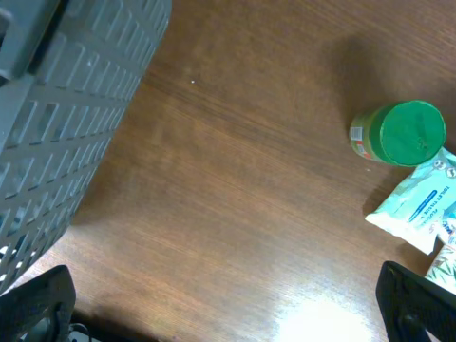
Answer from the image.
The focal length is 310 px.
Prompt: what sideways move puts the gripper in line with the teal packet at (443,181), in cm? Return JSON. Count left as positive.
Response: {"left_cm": -24.3}

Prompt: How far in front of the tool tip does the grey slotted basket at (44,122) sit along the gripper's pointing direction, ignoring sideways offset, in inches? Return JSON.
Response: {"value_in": 3.9}

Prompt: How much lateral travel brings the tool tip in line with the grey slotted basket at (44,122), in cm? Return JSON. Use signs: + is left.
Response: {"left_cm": 10.5}

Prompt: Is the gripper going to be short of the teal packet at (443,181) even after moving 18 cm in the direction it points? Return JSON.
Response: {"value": true}

